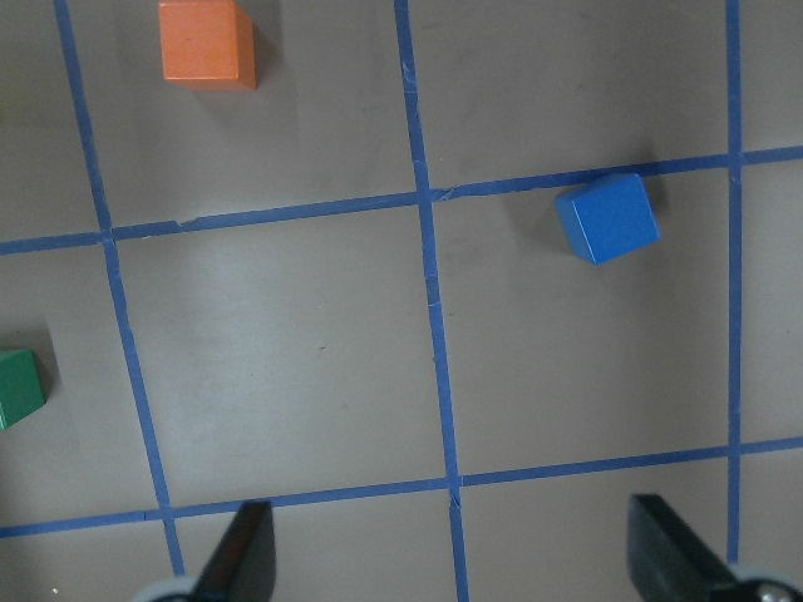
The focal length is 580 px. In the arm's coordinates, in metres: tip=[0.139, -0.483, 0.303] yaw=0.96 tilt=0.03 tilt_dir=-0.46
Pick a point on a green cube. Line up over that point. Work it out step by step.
Green cube: pixel (20, 389)
Spot straight below the gripper: (418, 321)
Gap right in the image: about -0.307 m
Gap up in the image: about -0.041 m
Image right, in the arm's axes = (cos(yaw), sin(yaw)) = (cos(0.96), sin(0.96)) = (0.574, 0.819)
Image up, in the arm's axes = (-sin(yaw), cos(yaw)) = (-0.819, 0.574)
Move = gap right * image right + gap up * image up = -0.307 * (0.574, 0.819) + (-0.041) * (-0.819, 0.574) = (-0.143, -0.275) m
Goal = tip + move = (0.139, -0.483) + (-0.143, -0.275) = (-0.004, -0.758) m
Distance to move = sqrt((-0.143)^2 + (-0.275)^2) = 0.310 m
Lined up already (within 0.02 m)? 0.310 >= 0.02, so no
